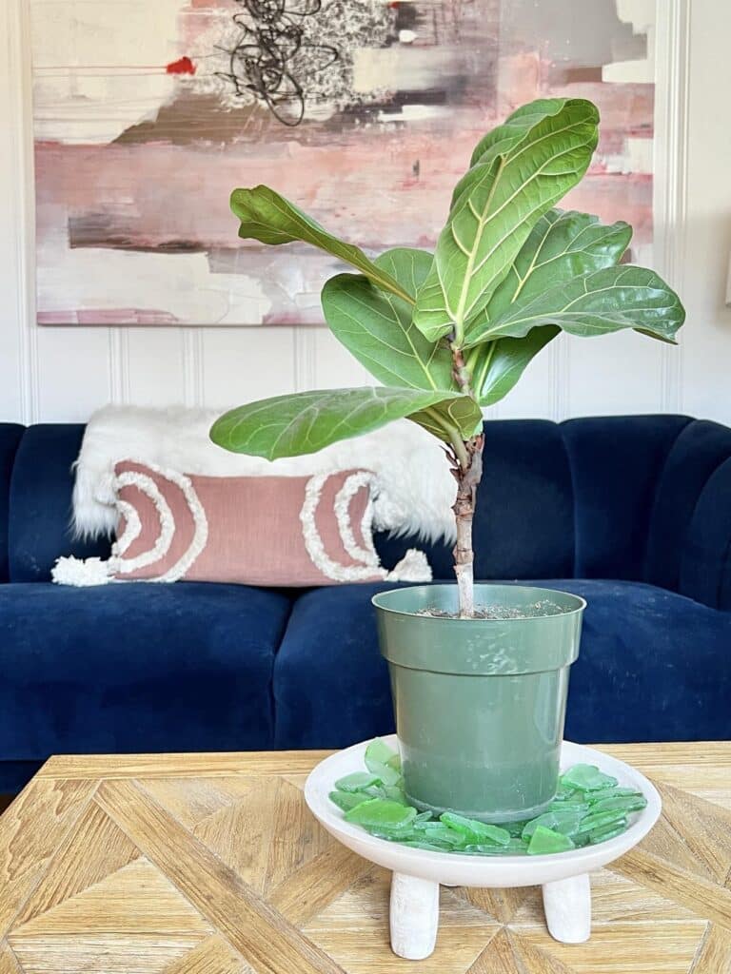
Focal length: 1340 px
what is distance of the white fur throw blanket to the camera
In feet, please.
Answer: 7.6 feet.
Looking at this photo, what's the depth of the point at x=690, y=803 in feet?
Answer: Maybe 4.2 feet.
Judging from the image, how far is the white pedestal tray @ x=481, y=869 from the pink lumbar pillow @ x=243, y=530 in feet?
Answer: The distance is about 4.0 feet.
Estimate depth: the pink lumbar pillow. In feet, please.
Answer: The depth is 7.3 feet.
Is it the case that the point at x=649, y=468 is closer to the camera than the point at x=531, y=722?
Answer: Nope.
